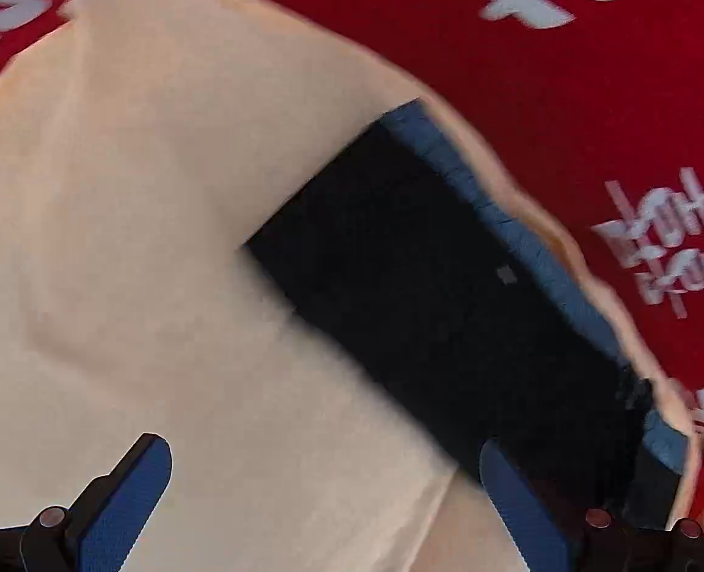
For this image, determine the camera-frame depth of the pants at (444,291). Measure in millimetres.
240 mm

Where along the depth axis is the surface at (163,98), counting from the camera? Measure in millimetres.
205 mm

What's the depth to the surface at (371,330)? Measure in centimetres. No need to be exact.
21 cm

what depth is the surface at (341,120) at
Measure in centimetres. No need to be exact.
25 cm

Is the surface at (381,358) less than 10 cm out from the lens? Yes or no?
no

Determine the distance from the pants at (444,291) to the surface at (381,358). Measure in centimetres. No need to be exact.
6 cm

